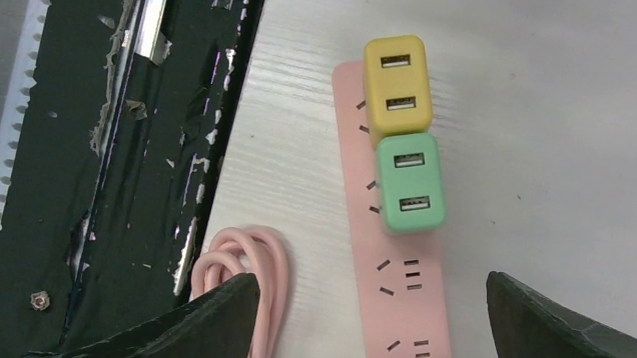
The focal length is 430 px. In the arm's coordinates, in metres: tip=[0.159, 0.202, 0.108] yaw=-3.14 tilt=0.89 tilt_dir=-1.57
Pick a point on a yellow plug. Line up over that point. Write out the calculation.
Yellow plug: at (399, 100)
Spot straight below the gripper: (371, 265)
Gap right in the image ~ 0.012 m
Gap up in the image ~ 0.072 m
Image right, in the arm's axes = (cos(yaw), sin(yaw)) = (cos(-3.14), sin(-3.14)) = (-1.000, -0.002)
Image up, in the arm's axes = (-sin(yaw), cos(yaw)) = (0.002, -1.000)
Move = gap right * image right + gap up * image up = 0.012 * (-1.000, -0.002) + 0.072 * (0.002, -1.000) = (-0.012, -0.072) m
Target = tip + move = (0.159, 0.202) + (-0.012, -0.072) = (0.147, 0.130) m
Distance to move = sqrt((-0.012)**2 + (-0.072)**2) = 0.073 m
Lined up already (within 0.02 m)? 0.073 >= 0.02, so no
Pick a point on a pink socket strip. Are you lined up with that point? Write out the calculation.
Pink socket strip: at (396, 259)
Spot straight below the gripper: (371, 265)
Gap right in the image ~ 0.013 m
Gap up in the image ~ 0.003 m
Image right, in the arm's axes = (cos(yaw), sin(yaw)) = (cos(-3.14), sin(-3.14)) = (-1.000, -0.002)
Image up, in the arm's axes = (-sin(yaw), cos(yaw)) = (0.002, -1.000)
Move = gap right * image right + gap up * image up = 0.013 * (-1.000, -0.002) + 0.003 * (0.002, -1.000) = (-0.013, -0.003) m
Target = tip + move = (0.159, 0.202) + (-0.013, -0.003) = (0.146, 0.199) m
Distance to move = sqrt((-0.013)**2 + (-0.003)**2) = 0.013 m
Lined up (within 0.02 m)? 0.013 < 0.02, so yes
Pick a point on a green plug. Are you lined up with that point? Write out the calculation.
Green plug: at (407, 152)
Spot straight below the gripper: (371, 265)
Gap right in the image ~ 0.015 m
Gap up in the image ~ 0.049 m
Image right, in the arm's axes = (cos(yaw), sin(yaw)) = (cos(-3.14), sin(-3.14)) = (-1.000, -0.002)
Image up, in the arm's axes = (-sin(yaw), cos(yaw)) = (0.002, -1.000)
Move = gap right * image right + gap up * image up = 0.015 * (-1.000, -0.002) + 0.049 * (0.002, -1.000) = (-0.015, -0.049) m
Target = tip + move = (0.159, 0.202) + (-0.015, -0.049) = (0.144, 0.153) m
Distance to move = sqrt((-0.015)**2 + (-0.049)**2) = 0.051 m
Lined up (within 0.02 m)? 0.051 >= 0.02, so no
